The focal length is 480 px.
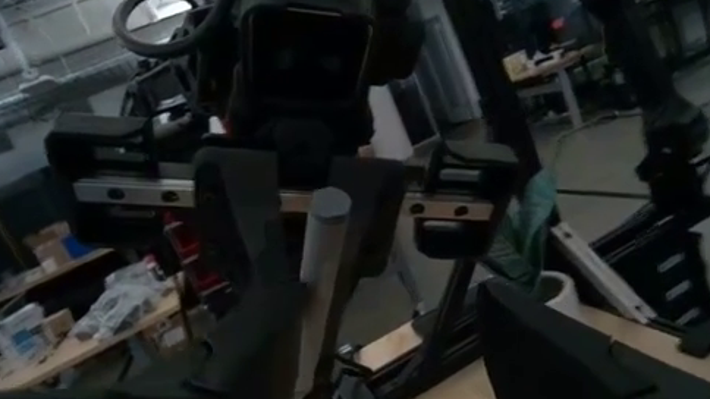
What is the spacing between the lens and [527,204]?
1.737 feet

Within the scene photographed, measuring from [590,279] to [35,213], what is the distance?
4.53 meters

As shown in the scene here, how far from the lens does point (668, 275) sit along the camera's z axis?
0.65 meters

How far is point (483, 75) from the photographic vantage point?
56.9 cm

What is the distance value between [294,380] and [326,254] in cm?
2.7

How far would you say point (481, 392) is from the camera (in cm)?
53.1

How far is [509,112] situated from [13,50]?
14.454ft

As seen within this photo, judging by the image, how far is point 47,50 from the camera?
383.9 cm

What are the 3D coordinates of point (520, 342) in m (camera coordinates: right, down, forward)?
(0.030, 0.026, 0.083)

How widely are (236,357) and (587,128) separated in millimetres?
5325

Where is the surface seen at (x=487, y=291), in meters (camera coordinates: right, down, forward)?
(0.028, 0.019, 0.099)

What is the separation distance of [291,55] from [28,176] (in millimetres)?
4717

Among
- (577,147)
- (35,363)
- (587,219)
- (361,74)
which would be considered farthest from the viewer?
(577,147)

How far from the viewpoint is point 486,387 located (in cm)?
53.3

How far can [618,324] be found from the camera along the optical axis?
54.3 cm

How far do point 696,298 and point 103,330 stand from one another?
1898mm

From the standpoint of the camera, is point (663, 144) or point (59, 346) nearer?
point (663, 144)

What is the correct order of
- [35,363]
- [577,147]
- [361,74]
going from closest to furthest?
[361,74] < [35,363] < [577,147]

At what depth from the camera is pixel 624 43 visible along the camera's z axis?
0.61 m

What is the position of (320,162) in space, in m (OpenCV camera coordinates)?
(-0.014, -0.015, 0.192)

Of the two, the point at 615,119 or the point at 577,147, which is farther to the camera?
the point at 615,119

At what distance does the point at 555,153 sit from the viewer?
443.7 cm
